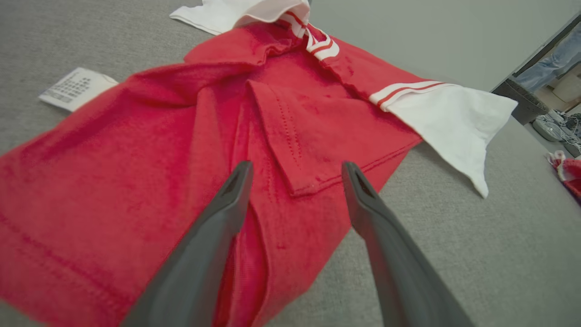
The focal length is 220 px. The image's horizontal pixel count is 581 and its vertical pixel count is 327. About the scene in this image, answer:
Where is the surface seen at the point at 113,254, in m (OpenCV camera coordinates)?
(-0.067, 0.037, 0.081)

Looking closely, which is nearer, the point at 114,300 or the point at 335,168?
the point at 114,300

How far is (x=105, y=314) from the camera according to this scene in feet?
0.235

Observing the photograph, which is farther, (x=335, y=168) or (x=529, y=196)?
(x=529, y=196)

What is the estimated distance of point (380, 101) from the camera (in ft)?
0.588

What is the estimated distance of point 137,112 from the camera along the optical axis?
11.5cm

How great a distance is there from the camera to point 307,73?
7.71 inches

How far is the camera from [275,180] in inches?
4.78

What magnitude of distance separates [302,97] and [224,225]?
11.2cm

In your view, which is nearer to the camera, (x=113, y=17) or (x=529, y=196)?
(x=113, y=17)

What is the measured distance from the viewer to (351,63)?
213 millimetres

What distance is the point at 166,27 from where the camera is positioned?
0.600 ft

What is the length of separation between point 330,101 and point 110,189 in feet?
0.472

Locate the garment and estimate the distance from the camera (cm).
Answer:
(281,113), 14.0 cm

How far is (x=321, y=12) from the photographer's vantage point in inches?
22.44

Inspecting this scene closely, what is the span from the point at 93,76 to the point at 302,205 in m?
0.143

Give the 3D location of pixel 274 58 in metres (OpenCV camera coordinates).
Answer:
(-0.013, -0.087, 0.193)

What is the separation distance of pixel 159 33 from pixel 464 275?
281 millimetres
